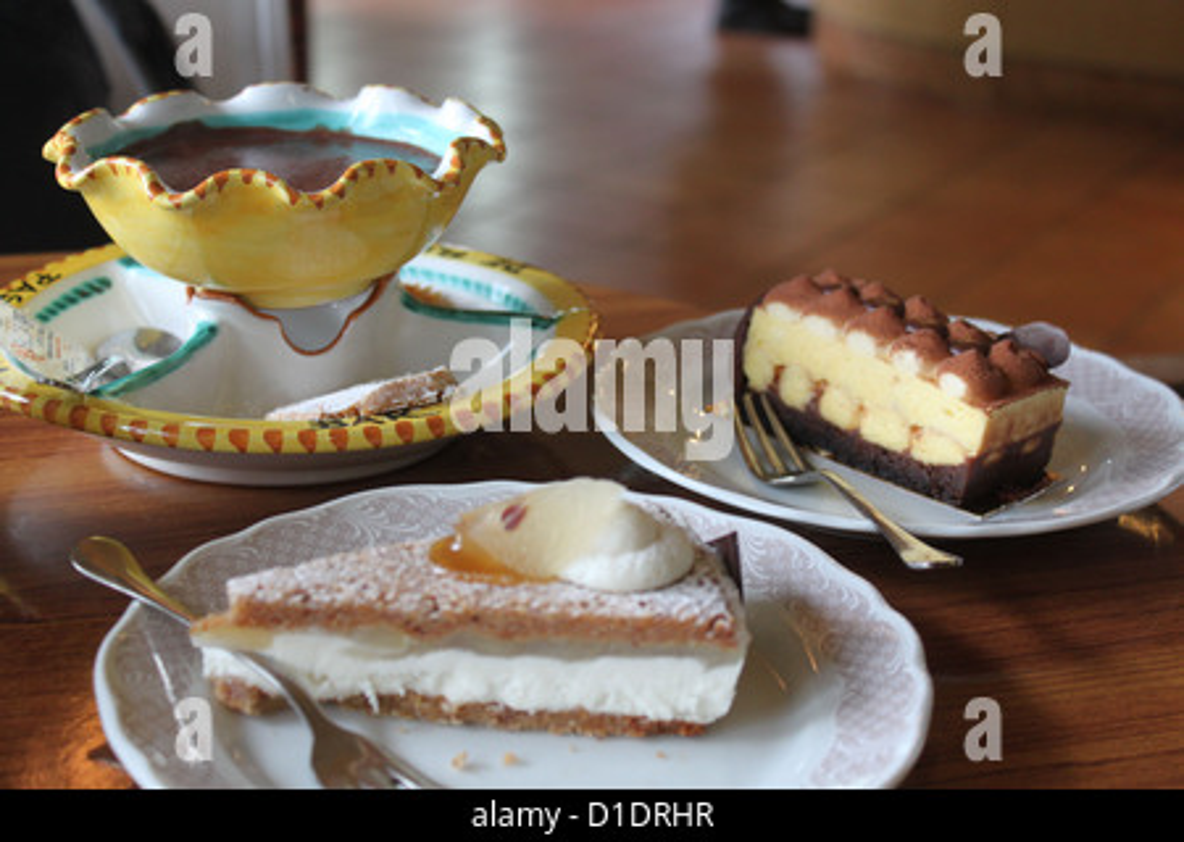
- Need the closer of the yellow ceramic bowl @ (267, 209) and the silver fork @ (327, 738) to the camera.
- It looks like the silver fork is nearer.
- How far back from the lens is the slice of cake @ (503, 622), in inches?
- Its depth is about 17.9 inches.
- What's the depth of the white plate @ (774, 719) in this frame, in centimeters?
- About 46.1 centimeters.
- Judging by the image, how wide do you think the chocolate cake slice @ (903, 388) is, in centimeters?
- I'd put it at 5.2 centimeters.
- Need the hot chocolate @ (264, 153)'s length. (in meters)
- It comes to about 0.094 meters.
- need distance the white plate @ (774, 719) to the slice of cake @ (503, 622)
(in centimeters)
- approx 6.5 centimeters
